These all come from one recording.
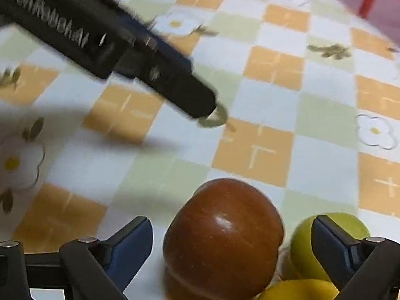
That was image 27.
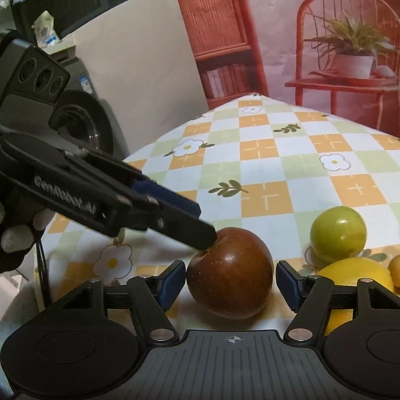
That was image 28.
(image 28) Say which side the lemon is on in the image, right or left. right
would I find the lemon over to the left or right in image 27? right
